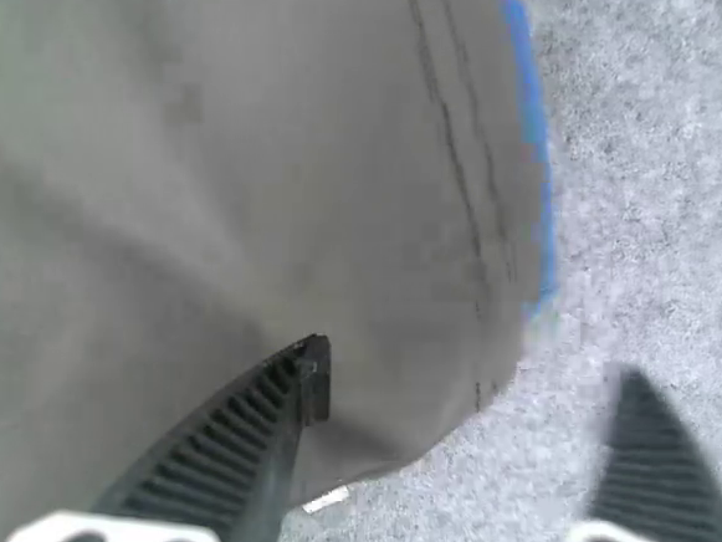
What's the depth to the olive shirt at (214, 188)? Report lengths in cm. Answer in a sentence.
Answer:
The camera is separated from the olive shirt at (214, 188) by 16.0 cm.
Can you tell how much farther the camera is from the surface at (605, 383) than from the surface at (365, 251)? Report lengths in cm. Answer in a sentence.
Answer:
Behind the surface at (365, 251), at a greater camera distance, sits the surface at (605, 383), by 4.6 cm.
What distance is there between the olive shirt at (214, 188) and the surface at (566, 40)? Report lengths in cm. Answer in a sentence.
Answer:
In the real scene, the olive shirt at (214, 188) and the surface at (566, 40) are separated by 13.1 cm, point to point.
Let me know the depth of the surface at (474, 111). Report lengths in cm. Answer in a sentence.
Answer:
In camera coordinates, the surface at (474, 111) has a depth of 16.1 cm.
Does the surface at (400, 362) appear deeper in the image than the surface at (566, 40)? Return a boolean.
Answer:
false
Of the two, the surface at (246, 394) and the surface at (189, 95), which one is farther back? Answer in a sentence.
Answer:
Seen from the camera, of the surface at (246, 394) and the surface at (189, 95) the further one is the surface at (189, 95).
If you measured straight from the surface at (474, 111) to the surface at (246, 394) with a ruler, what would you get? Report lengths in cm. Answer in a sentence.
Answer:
The Euclidean distance from the surface at (474, 111) to the surface at (246, 394) measures 10.7 cm.
